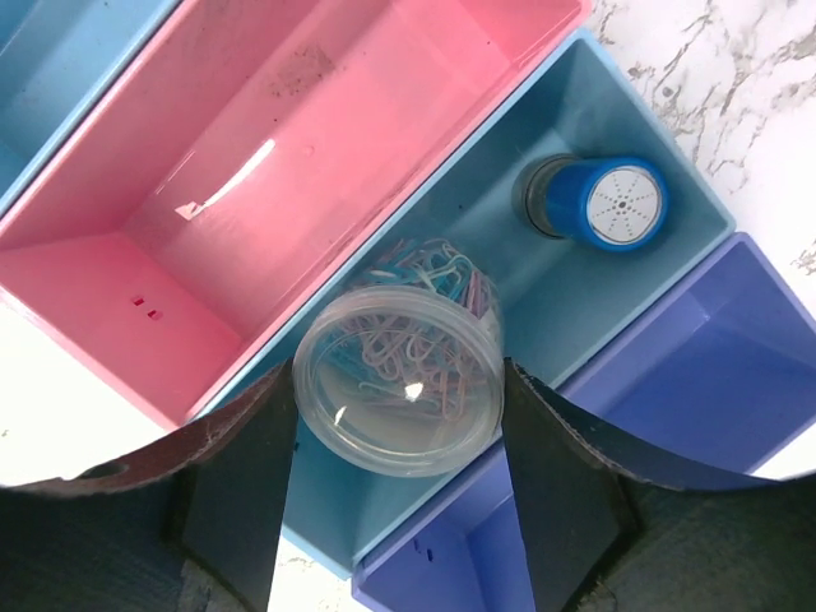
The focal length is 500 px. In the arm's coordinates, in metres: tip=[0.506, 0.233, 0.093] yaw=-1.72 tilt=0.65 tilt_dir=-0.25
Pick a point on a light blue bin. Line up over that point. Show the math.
Light blue bin: pixel (64, 47)
Going straight down, the gripper lands at: (399, 376)
Error right in the image ≈ -0.120 m
Error up in the image ≈ 0.108 m
Image right, in the arm's axes = (cos(yaw), sin(yaw)) = (cos(-1.72), sin(-1.72)) = (-0.149, -0.989)
Image up, in the arm's axes = (-sin(yaw), cos(yaw)) = (0.989, -0.149)
Move = error right × image right + error up × image up = -0.120 × (-0.149, -0.989) + 0.108 × (0.989, -0.149) = (0.125, 0.103) m
New position = tip + move = (0.506, 0.233) + (0.125, 0.103) = (0.631, 0.336) m
Distance to move = √(0.125² + 0.103²) = 0.162 m
Lined up before the move (within 0.02 m)? 0.162 ≥ 0.02, so no
